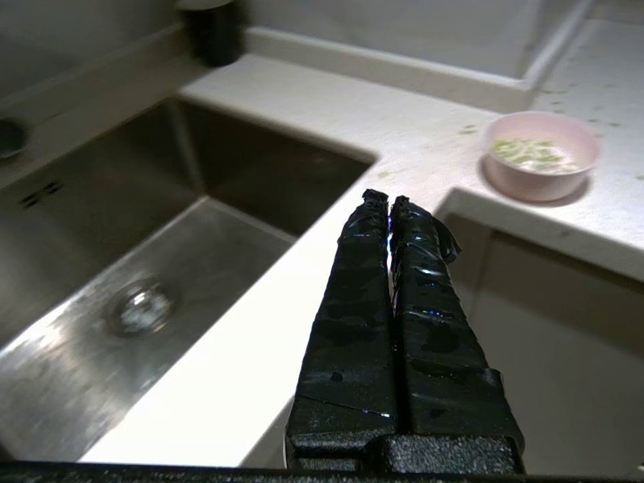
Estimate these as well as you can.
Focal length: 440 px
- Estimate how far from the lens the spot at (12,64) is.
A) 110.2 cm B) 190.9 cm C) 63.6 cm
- C) 63.6 cm
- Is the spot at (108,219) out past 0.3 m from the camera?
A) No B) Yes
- B) Yes
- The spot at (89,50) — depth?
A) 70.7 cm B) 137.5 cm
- A) 70.7 cm
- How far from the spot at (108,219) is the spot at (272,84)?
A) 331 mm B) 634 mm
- A) 331 mm
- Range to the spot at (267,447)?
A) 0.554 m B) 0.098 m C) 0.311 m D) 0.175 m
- C) 0.311 m
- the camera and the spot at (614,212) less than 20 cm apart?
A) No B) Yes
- A) No
